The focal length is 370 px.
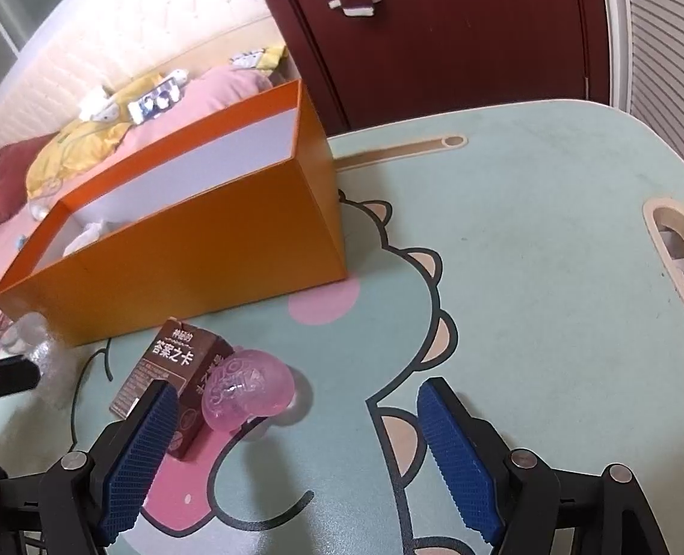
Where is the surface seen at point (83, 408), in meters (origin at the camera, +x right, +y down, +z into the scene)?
(-0.148, 0.077, 0.167)

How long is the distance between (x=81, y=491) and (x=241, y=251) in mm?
120

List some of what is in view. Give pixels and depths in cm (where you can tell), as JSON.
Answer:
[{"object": "brown card box", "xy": [177, 382]}, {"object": "pink heart-shaped case", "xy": [246, 388], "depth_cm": 13.3}]

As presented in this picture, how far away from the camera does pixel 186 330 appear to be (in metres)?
0.156

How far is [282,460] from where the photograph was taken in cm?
12.4

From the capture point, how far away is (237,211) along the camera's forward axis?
0.145 metres

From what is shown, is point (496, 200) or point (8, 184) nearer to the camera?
point (496, 200)

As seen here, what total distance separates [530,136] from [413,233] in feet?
0.404

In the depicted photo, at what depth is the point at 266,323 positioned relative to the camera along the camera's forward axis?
175mm

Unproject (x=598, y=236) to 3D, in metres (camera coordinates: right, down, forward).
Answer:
(0.125, -0.020, 0.148)

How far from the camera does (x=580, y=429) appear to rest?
0.322 feet

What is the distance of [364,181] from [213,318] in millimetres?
127

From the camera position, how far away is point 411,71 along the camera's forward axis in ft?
2.625

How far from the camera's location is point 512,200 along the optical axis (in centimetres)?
18.2

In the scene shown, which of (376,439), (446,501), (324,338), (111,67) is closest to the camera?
(446,501)

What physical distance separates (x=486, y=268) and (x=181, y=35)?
3.460 ft

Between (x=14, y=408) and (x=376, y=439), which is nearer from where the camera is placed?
(x=376, y=439)

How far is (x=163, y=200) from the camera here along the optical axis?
0.895 ft
